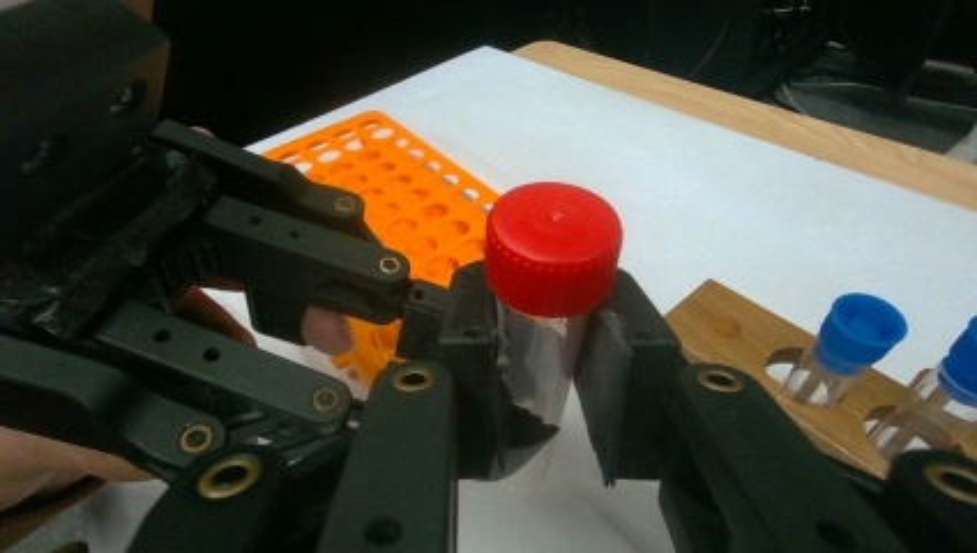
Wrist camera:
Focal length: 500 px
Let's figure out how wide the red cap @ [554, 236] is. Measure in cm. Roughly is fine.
It's about 2 cm across.
